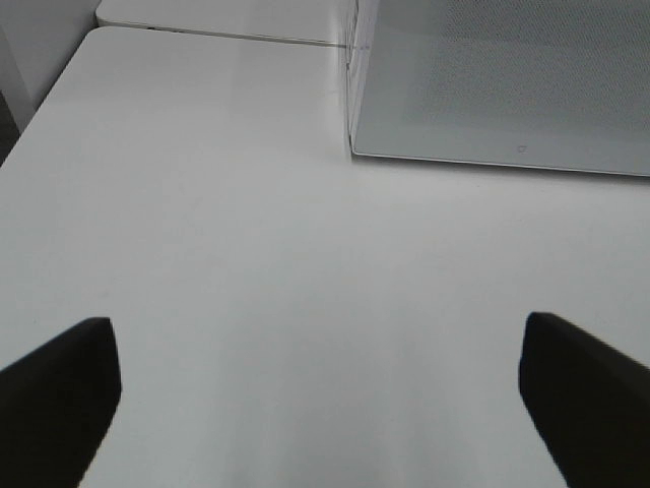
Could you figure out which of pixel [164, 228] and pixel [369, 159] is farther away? pixel [369, 159]
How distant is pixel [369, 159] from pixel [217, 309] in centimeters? 24.2
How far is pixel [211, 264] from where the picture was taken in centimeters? 44.6
